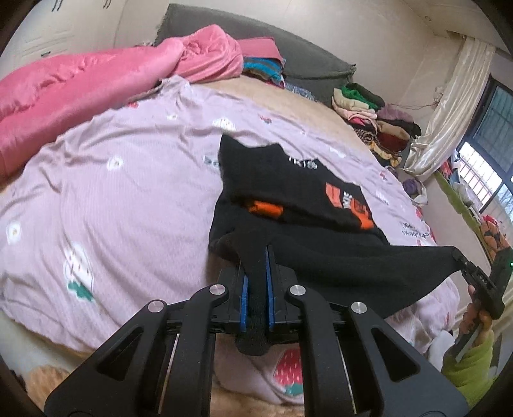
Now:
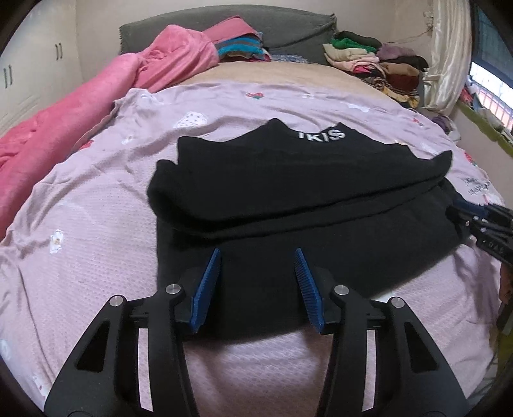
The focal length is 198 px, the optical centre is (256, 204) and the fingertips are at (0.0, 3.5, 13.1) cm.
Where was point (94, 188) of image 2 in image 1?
[154, 141]
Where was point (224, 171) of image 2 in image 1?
[248, 163]
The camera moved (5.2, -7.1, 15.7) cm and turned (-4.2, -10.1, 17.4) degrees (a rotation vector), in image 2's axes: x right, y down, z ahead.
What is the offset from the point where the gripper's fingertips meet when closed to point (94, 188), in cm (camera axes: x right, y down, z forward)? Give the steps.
Same point in image 1: (154, 141)
Lens distortion: too large to triangulate
Depth ≈ 20.3 cm
Right of the camera ≈ -22.1 cm
Down from the camera ≈ -2.1 cm
Offset = (right, down, depth) − fingertips = (-22.1, -2.1, 20.3) − (0.0, 3.5, 13.1) = (-22.1, -5.6, 7.2) cm
Is that point where the fingertips would close? no
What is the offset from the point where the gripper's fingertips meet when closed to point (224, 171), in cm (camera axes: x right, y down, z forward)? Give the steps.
Same point in image 1: (248, 163)
Lens distortion: small
With the camera's turn undone = (248, 163) rotated by (4.2, 10.1, -17.4) degrees = (268, 147)
Disparity in x = 268 − 224 = 44 px
Pixels from centre = 268 − 256 = 12 px
Depth = (focal length × move right − pixels from centre × move ahead) / disparity = (198 × 5.2 − 12 × 15.7) / 44 = (1029.6 − 188.4) / 44 = 841.2 / 44 = 19.1 cm
Right of the camera = (x − centre x) × depth / focal length = (224 − 256) × 19.1 / 198 = -3.1 cm
Down from the camera = (y − centre y) × depth / focal length = (171 − 204) × 19.1 / 198 = -3.2 cm
Offset = (right, down, depth) − fingertips = (-3.1, -3.2, 19.1) − (0.0, 3.5, 13.1) = (-3.1, -6.7, 6.0) cm
Is that point where the fingertips would close? no
